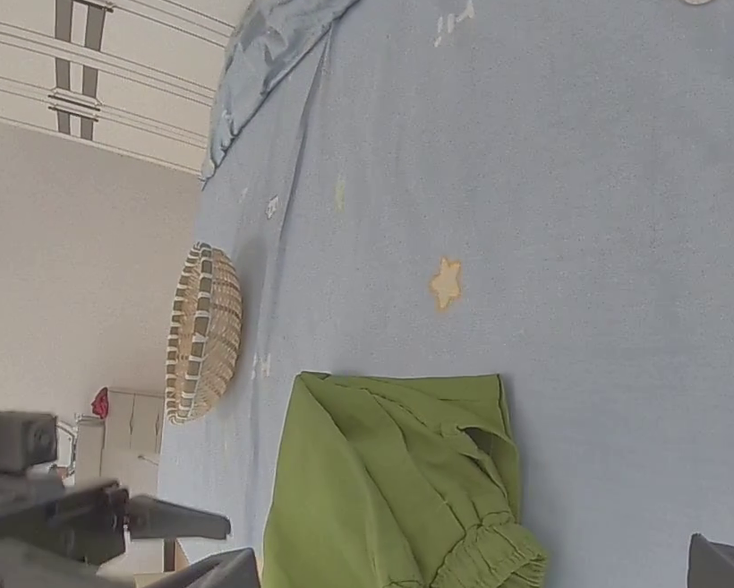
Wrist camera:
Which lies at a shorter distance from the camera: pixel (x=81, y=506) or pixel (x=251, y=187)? pixel (x=81, y=506)
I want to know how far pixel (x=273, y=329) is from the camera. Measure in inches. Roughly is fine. 23
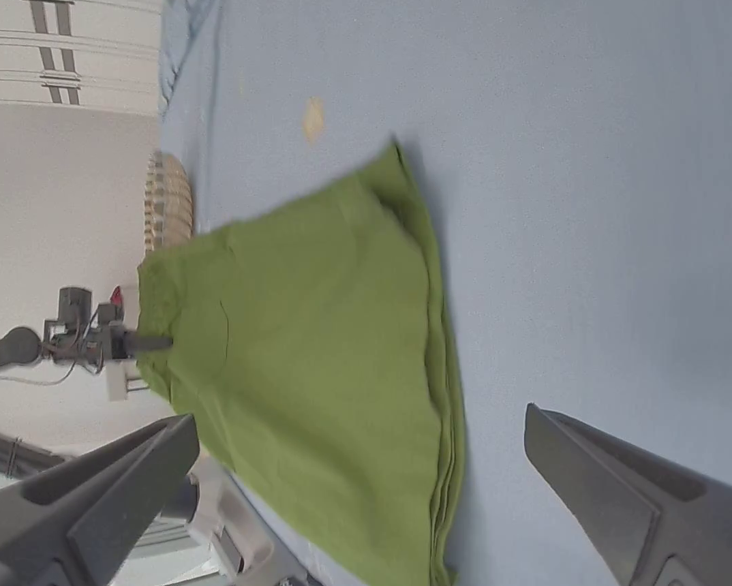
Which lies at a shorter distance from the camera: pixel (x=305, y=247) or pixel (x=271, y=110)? pixel (x=305, y=247)
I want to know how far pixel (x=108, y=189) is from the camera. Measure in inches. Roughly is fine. 92
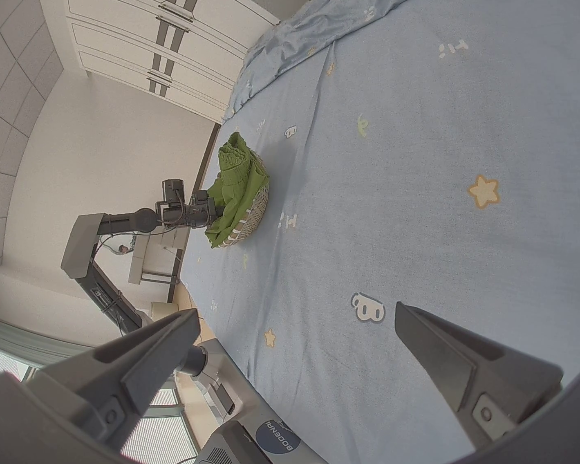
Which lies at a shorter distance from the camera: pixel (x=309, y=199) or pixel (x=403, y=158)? pixel (x=403, y=158)
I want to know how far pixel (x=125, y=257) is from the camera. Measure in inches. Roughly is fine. 106
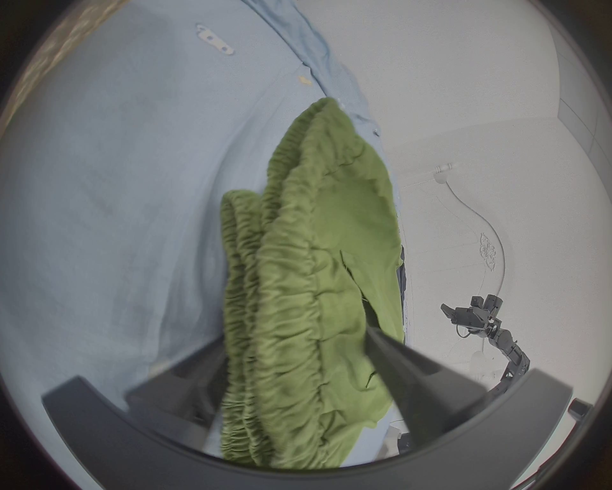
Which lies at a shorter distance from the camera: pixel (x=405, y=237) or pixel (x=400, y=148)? pixel (x=405, y=237)
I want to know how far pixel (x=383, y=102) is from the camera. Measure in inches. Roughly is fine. 41
